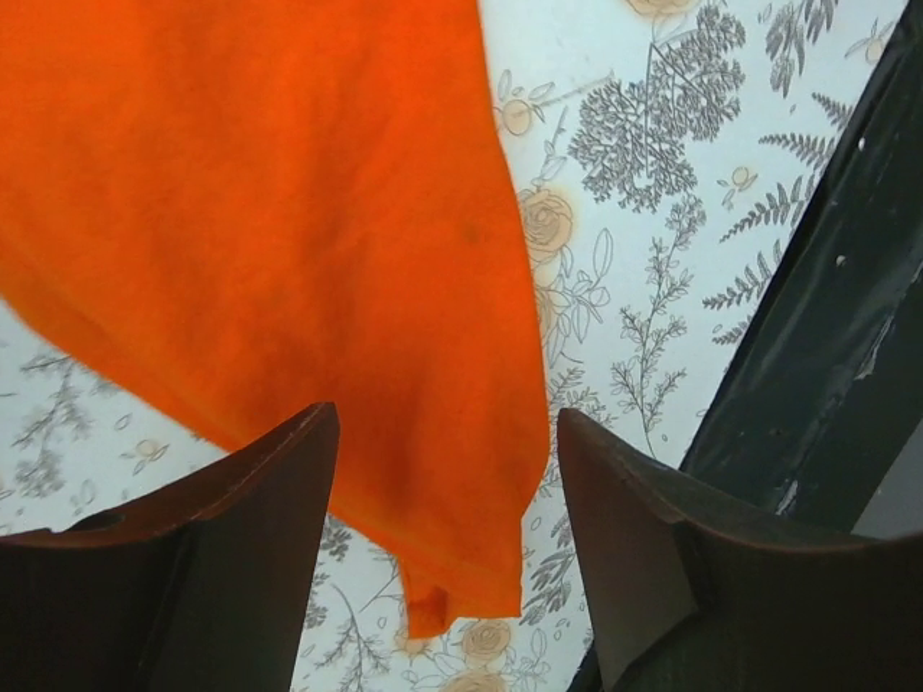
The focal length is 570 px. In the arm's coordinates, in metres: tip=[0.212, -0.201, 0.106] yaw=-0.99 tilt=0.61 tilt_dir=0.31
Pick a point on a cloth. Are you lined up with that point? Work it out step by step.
Cloth: pixel (261, 216)
Going straight down, the gripper lands at: (411, 340)
Offset right in the picture ≈ -0.051 m
Offset up in the picture ≈ 0.049 m
Picture right, in the arm's axes = (cos(yaw), sin(yaw)) = (cos(-0.99), sin(-0.99)) = (0.549, -0.836)
Picture up, in the arm's axes = (-sin(yaw), cos(yaw)) = (0.836, 0.549)
Move = offset right * picture right + offset up * picture up = -0.051 * (0.549, -0.836) + 0.049 * (0.836, 0.549) = (0.013, 0.070) m
Target = tip + move = (0.212, -0.201) + (0.013, 0.070) = (0.225, -0.131) m
Distance to move = sqrt(0.013^2 + 0.070^2) = 0.071 m
Lined up (within 0.02 m)? 0.071 >= 0.02, so no
